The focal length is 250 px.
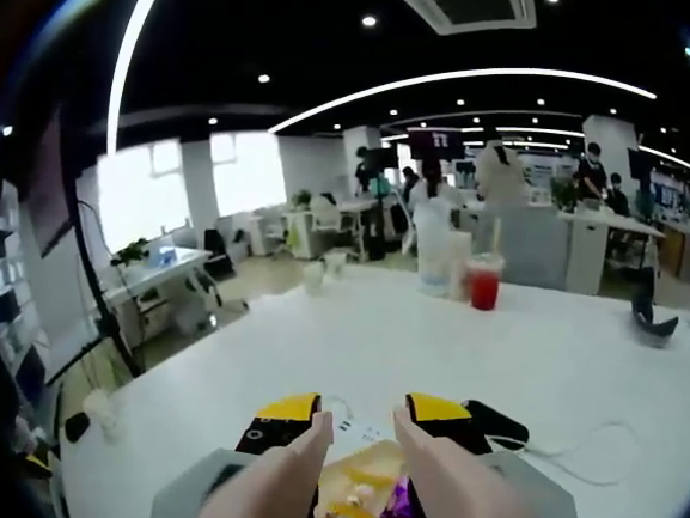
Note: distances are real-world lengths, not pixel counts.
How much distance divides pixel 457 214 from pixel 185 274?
2.55m

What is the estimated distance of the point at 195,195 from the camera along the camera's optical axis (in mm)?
4092

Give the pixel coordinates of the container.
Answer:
[360, 501]

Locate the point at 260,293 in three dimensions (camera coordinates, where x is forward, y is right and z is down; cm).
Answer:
(291.5, -102.9, 40.5)

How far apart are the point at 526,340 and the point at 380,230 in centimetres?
345.4

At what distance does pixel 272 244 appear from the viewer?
4.57 meters

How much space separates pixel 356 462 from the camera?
0.756ft

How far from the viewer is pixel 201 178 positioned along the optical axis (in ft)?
13.59

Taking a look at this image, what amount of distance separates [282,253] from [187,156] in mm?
2742

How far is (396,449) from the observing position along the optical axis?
0.768 ft

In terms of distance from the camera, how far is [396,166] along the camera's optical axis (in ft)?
11.40

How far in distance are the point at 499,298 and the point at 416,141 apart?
226.2 cm

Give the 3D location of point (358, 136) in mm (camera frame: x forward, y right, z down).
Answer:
(5775, 280, -3045)

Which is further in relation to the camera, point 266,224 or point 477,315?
point 266,224

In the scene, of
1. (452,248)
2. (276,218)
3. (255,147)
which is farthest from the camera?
(255,147)

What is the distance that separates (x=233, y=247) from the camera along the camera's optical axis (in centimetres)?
452.3

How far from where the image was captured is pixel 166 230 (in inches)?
147.00

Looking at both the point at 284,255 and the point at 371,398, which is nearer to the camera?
the point at 371,398
